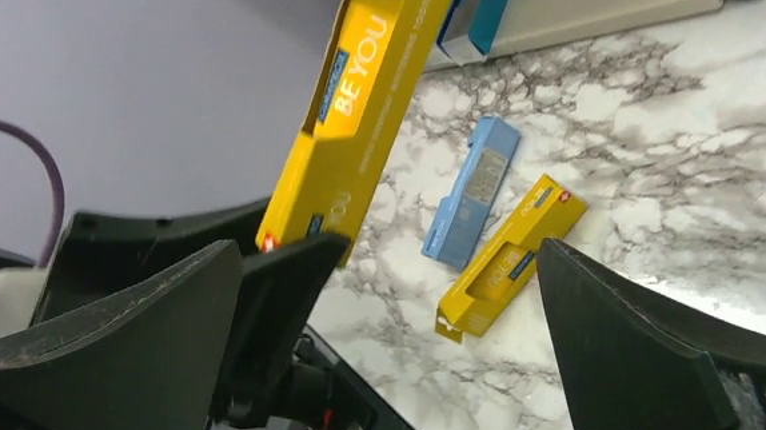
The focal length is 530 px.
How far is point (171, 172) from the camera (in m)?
0.76
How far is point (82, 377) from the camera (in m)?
0.08
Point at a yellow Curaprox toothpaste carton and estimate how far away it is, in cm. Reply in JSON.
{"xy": [551, 210], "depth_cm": 44.7}
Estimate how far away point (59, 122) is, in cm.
67.9
